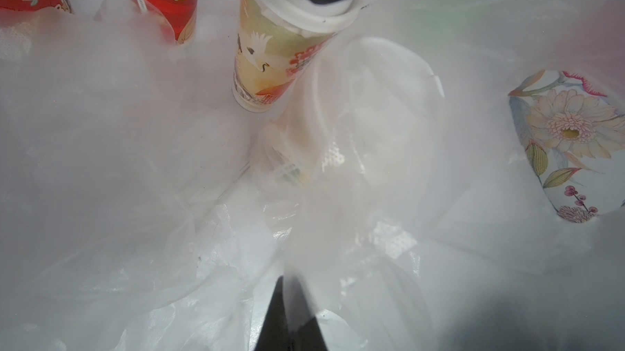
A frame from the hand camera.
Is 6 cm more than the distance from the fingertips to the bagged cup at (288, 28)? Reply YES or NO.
NO
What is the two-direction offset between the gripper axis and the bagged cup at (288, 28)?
0.1 cm to the left, then 9.0 cm up
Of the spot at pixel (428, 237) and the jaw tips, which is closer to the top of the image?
the spot at pixel (428, 237)
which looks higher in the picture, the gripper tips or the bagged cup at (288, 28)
the bagged cup at (288, 28)
